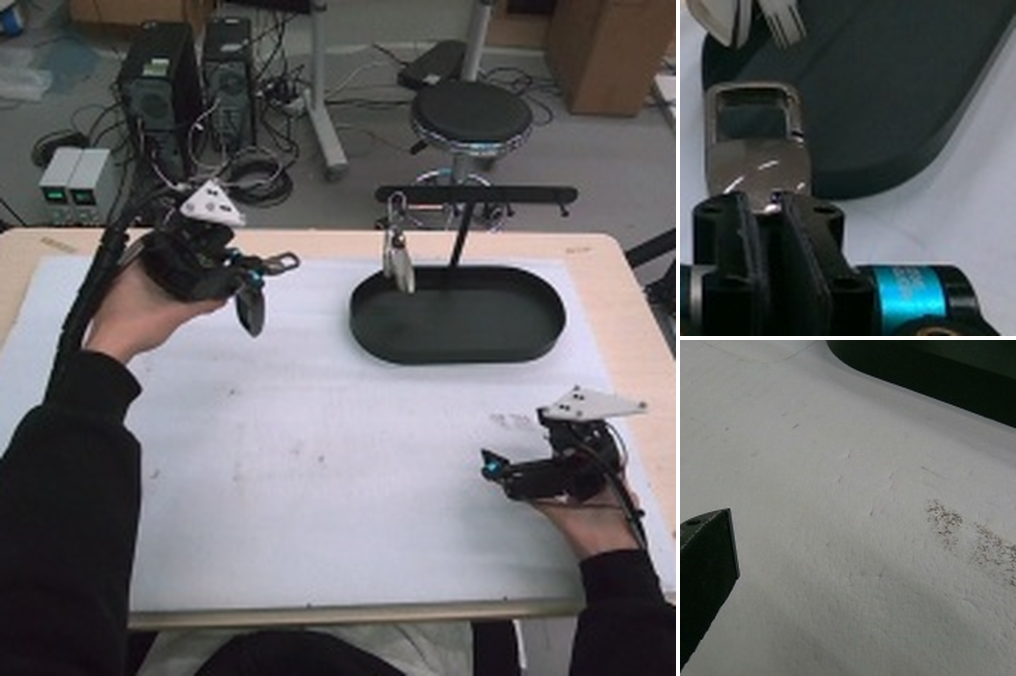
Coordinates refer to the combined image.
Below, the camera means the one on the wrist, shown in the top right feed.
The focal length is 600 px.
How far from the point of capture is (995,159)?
0.352 meters

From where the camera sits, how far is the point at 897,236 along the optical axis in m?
0.320

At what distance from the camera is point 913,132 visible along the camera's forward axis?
0.361 meters

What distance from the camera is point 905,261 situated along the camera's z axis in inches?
12.29

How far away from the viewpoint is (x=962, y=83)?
384 millimetres

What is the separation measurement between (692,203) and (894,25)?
0.598ft

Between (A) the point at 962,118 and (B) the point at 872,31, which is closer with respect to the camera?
(A) the point at 962,118

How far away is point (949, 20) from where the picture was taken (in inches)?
16.43

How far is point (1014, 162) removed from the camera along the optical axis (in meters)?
0.351

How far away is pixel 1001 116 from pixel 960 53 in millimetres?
53

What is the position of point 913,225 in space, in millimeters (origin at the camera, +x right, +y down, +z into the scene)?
(32, 30, 324)

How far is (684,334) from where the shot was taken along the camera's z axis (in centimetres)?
6.8

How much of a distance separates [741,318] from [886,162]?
23.9 centimetres

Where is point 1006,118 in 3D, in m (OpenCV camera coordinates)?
(0.086, -0.027, 0.370)

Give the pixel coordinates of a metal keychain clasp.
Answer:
(754, 146)

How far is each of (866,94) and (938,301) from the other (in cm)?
29.8

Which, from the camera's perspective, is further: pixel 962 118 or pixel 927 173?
pixel 962 118

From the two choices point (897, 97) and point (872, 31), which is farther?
point (872, 31)
